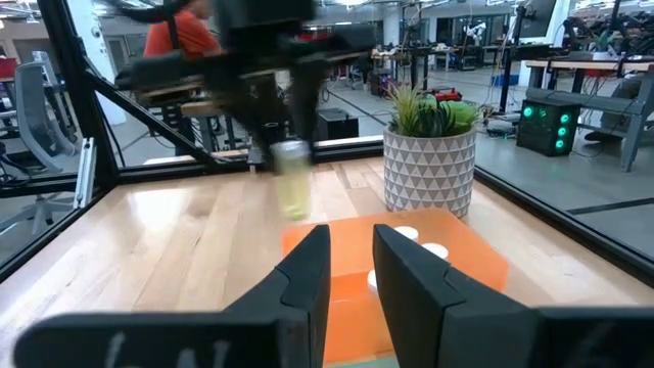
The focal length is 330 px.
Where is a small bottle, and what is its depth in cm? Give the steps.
Position in the image: (291, 149)
Edges: (277, 182), (308, 178)
Span in pixels = sqrt((308 - 277)^2 + (182 - 178)^2) = 31 px
True span ≈ 2.6 cm
Depth = focal length * true span / span in pixels = 330 * 2.6 / 31 = 27.7 cm
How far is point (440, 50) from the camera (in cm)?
430.7
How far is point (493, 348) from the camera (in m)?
0.047
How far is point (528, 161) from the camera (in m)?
3.086
